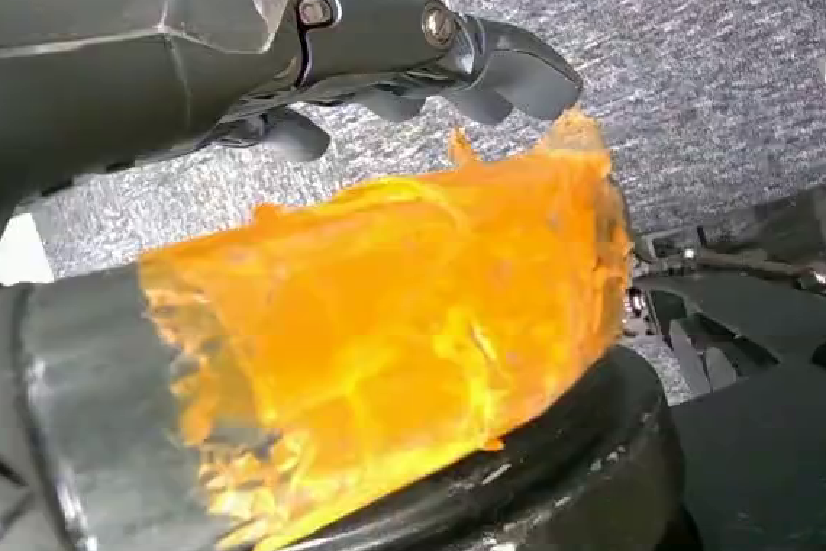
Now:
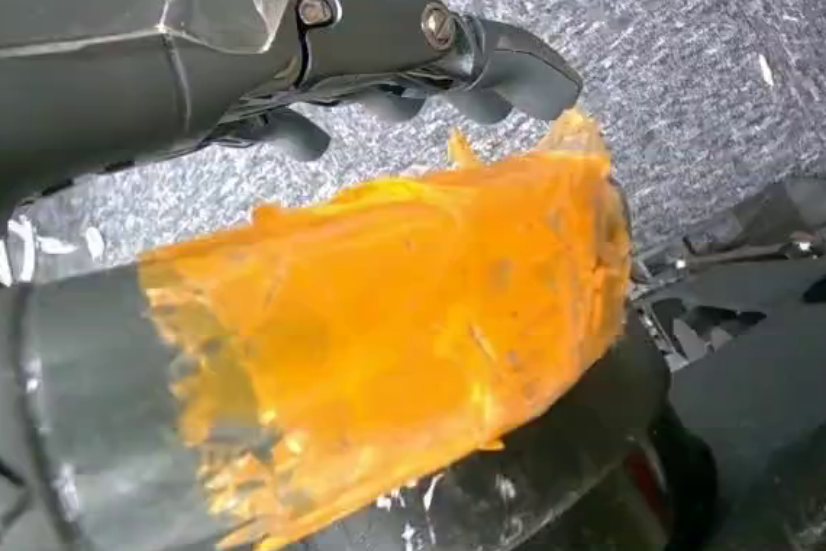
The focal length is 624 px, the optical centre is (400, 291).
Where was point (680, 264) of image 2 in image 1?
[689, 253]
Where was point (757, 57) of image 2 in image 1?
[823, 55]
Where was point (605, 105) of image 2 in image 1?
[653, 71]
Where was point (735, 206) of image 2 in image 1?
[758, 205]
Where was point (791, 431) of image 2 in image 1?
[786, 545]
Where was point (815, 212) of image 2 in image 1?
out of view
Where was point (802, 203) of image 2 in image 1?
[825, 218]
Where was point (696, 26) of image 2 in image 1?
[770, 7]
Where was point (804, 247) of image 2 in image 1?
[820, 279]
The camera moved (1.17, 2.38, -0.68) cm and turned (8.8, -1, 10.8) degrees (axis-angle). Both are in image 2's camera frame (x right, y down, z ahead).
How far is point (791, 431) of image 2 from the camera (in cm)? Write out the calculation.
Same point in image 1: (786, 545)
Lens distortion: small
Without the rotation = (786, 545) rotated by (-8.8, 1, -10.8) degrees = (883, 581)
Parallax in y = 581 - 431 = 150 px
Pixels from centre = 581 - 291 = 290 px
Depth = (focal length * move down - pixels from centre * move ahead) / parallax = (624 * 2.38 - 290 * (-0.68)) / 150 = (1485.12 - (-197.2)) / 150 = 1682.32 / 150 = 11.2 cm
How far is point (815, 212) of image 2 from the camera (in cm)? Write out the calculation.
Same point in image 1: out of view, so can't triangulate
Estimated depth ~ 49.6 cm
